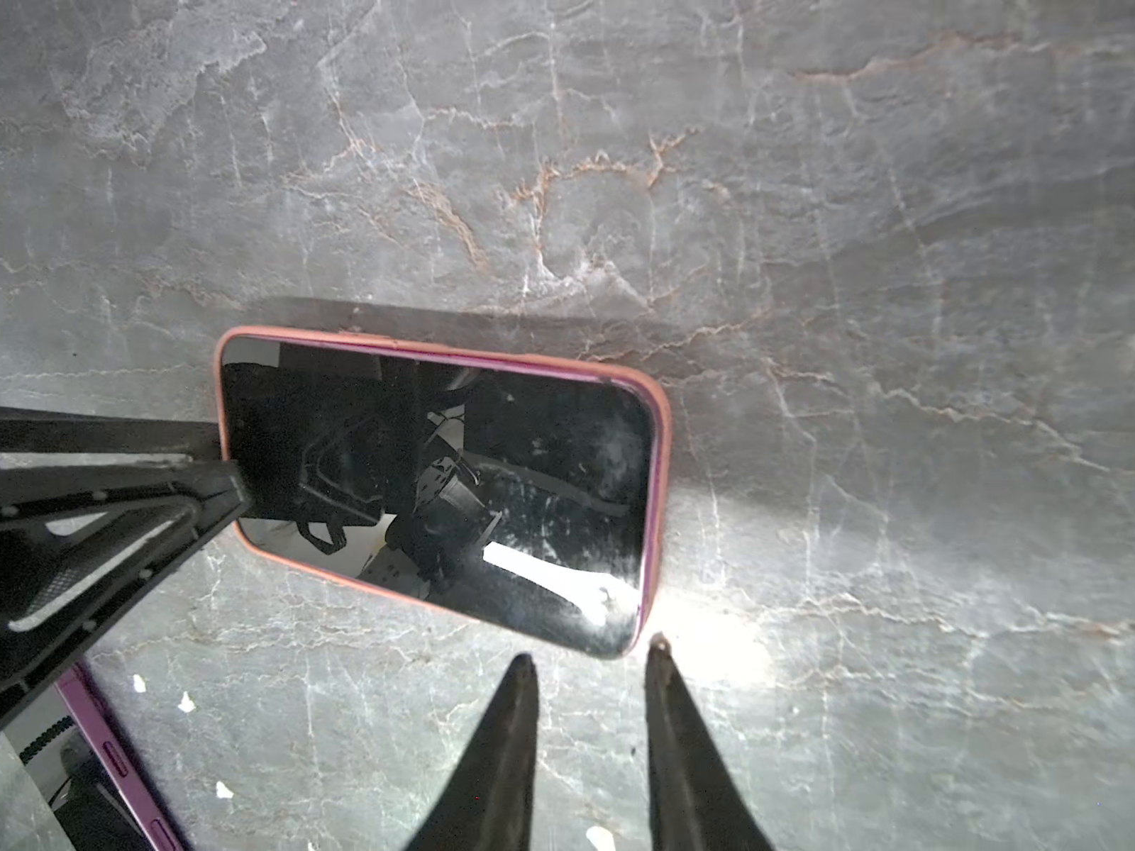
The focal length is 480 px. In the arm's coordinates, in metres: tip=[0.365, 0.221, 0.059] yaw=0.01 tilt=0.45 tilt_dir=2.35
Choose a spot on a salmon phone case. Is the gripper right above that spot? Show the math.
Salmon phone case: at (535, 364)
Where the gripper would land: (626, 589)
Offset right in the picture ≈ -0.024 m
Offset up in the picture ≈ 0.055 m
Picture right, in the arm's axes = (cos(yaw), sin(yaw)) = (cos(0.01), sin(0.01)) = (1.000, 0.010)
Picture up, in the arm's axes = (-sin(yaw), cos(yaw)) = (-0.010, 1.000)
Move = offset right × picture right + offset up × picture up = -0.024 × (1.000, 0.010) + 0.055 × (-0.010, 1.000) = (-0.025, 0.055) m
Goal = tip + move = (0.365, 0.221) + (-0.025, 0.055) = (0.340, 0.276) m
Length of the move = √((-0.025)² + 0.055²) = 0.060 m
Lined up (within 0.02 m)? 0.060 ≥ 0.02, so no
